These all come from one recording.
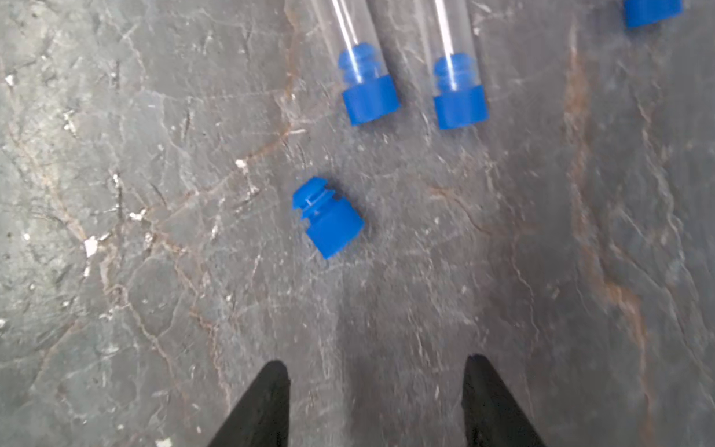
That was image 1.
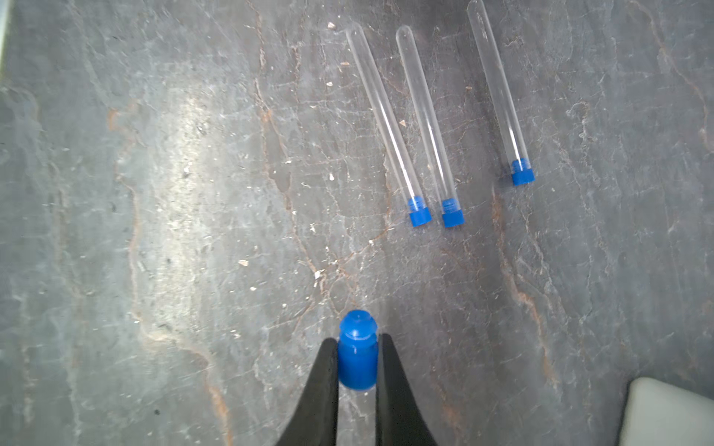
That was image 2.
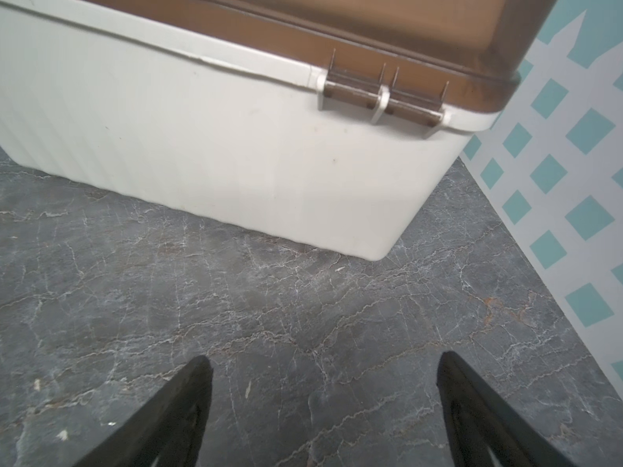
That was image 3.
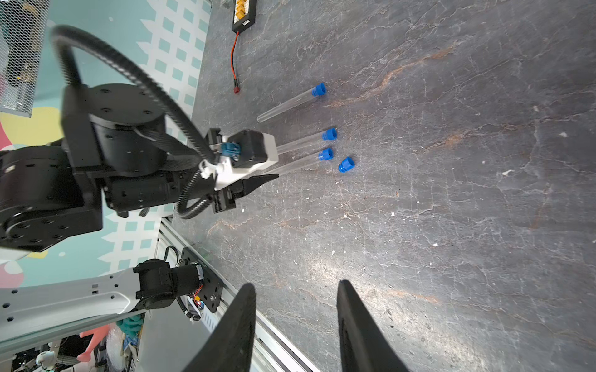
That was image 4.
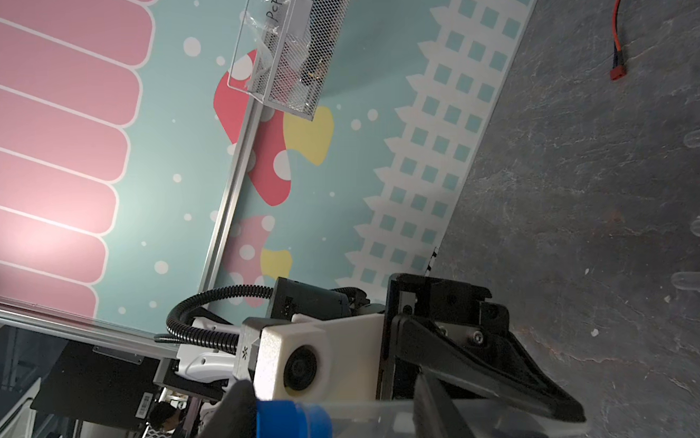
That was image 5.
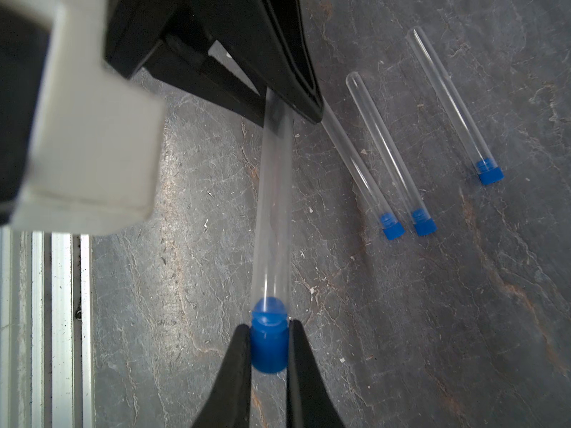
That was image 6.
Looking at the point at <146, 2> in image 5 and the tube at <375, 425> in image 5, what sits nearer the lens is the tube at <375, 425> in image 5.
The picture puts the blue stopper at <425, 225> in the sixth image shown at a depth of 23.3 centimeters.
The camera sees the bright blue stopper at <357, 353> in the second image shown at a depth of 8.8 centimeters.
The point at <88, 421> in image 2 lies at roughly 16.2 centimeters from the camera.
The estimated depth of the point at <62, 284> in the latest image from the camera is 22.0 centimeters.
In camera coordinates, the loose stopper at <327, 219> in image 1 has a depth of 11.7 centimeters.
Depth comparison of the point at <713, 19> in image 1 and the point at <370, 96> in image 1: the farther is the point at <713, 19> in image 1.
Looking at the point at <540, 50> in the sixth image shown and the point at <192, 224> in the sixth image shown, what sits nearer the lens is the point at <192, 224> in the sixth image shown.
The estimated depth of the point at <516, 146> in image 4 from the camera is 20.8 centimeters.
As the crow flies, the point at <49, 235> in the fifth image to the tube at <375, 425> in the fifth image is 82.4 centimeters.
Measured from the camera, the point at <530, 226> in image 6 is 25.4 centimeters away.
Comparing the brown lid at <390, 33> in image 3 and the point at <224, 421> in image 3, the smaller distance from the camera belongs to the brown lid at <390, 33> in image 3.
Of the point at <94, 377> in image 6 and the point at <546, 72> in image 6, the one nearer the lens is the point at <94, 377> in image 6.
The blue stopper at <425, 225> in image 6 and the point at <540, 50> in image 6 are 21.5 centimeters apart.
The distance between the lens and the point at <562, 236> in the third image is 25.8 centimeters.
